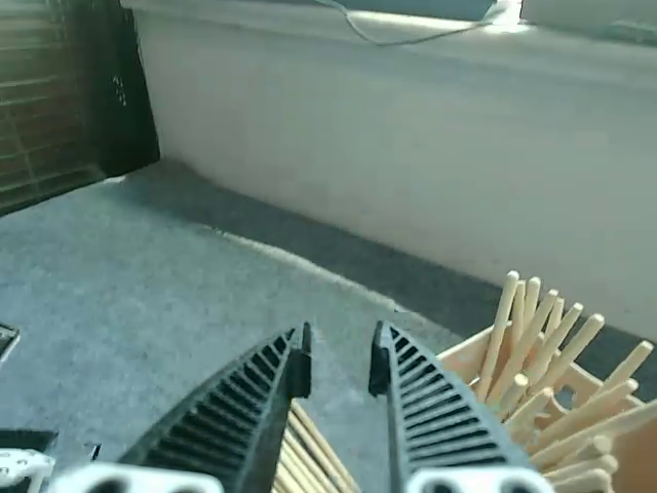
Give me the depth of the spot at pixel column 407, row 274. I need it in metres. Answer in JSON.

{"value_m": 0.534}

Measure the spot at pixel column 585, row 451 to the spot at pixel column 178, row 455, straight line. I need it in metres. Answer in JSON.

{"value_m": 0.148}

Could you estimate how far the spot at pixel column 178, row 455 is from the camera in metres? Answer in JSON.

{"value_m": 0.080}

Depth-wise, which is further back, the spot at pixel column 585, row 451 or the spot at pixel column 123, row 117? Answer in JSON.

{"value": "spot at pixel column 123, row 117"}

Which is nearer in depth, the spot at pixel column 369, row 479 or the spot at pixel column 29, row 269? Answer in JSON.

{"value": "spot at pixel column 369, row 479"}

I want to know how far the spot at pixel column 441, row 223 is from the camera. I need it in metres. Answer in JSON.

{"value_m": 0.524}

